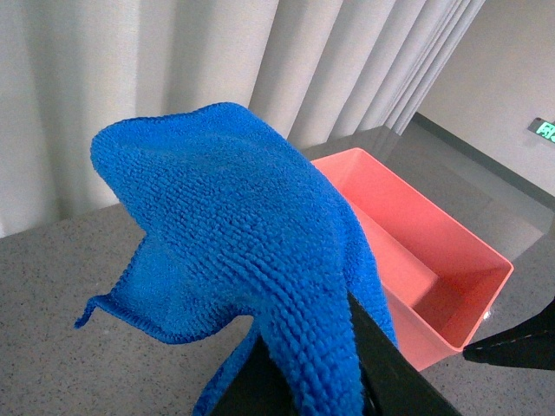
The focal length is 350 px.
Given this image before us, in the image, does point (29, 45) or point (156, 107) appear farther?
point (156, 107)

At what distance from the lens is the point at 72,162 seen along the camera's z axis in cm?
47.2

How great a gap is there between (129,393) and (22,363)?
0.10 metres

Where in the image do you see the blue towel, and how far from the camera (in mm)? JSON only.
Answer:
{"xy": [225, 226], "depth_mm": 87}

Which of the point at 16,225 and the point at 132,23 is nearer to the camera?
the point at 132,23

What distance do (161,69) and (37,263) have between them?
285mm

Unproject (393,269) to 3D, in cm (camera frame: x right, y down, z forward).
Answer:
(19.8, 9.7, 59.0)

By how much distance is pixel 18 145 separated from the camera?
0.38 m

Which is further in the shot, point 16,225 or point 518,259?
point 518,259

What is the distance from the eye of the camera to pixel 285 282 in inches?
2.79

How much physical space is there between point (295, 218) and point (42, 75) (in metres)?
0.42

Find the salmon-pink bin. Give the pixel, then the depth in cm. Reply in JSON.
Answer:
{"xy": [415, 251], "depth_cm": 63.0}

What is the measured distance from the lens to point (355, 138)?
0.96 m

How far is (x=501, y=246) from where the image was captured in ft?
2.49

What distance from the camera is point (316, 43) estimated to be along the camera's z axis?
1.938ft

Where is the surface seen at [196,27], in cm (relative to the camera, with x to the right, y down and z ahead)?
(-10.2, -23.4, 43.2)

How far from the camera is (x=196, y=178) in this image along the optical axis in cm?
10.5

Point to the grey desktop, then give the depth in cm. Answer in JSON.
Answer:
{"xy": [53, 295], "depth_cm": 39.5}

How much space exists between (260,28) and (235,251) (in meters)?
0.48

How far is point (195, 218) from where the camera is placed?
0.09 metres
